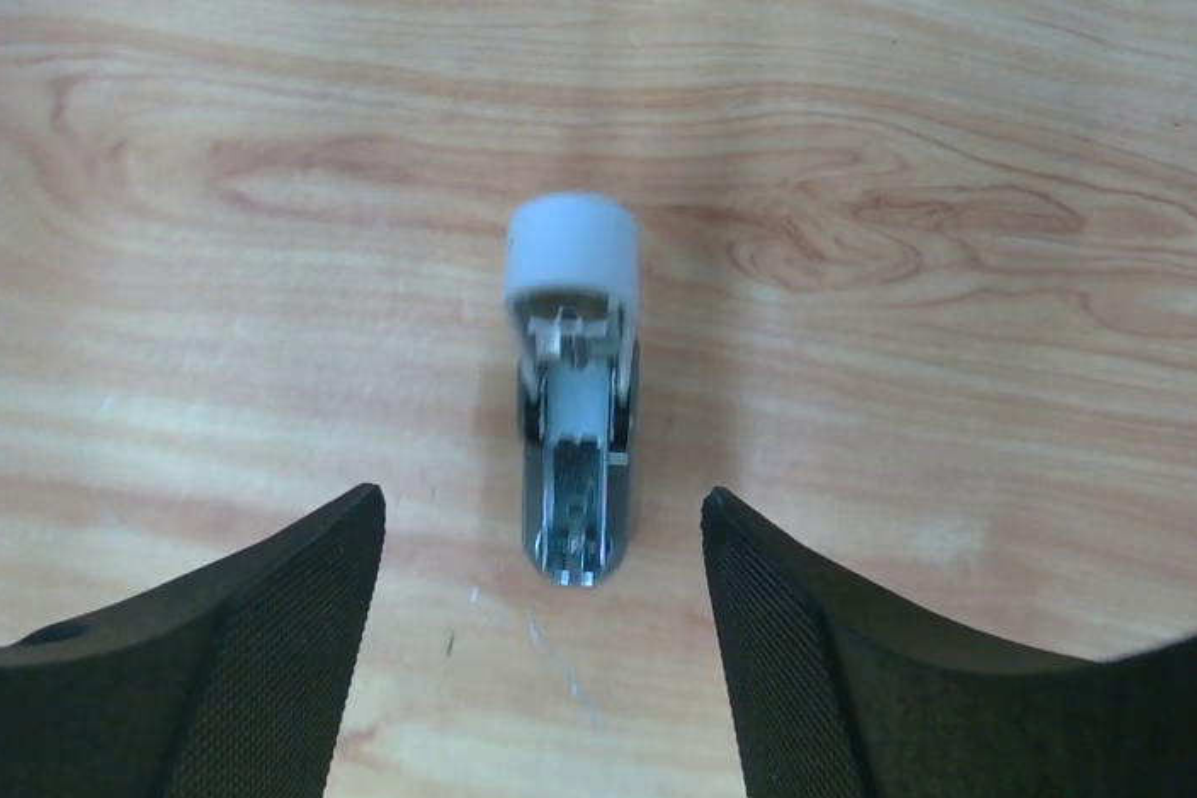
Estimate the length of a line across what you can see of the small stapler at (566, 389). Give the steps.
Real span ~ 2.7 cm
Edge pixels: (517, 389), (636, 389)
Span in pixels = 636 - 517 = 119 px
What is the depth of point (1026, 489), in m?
0.187
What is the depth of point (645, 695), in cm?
20.6
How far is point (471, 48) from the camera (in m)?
0.170
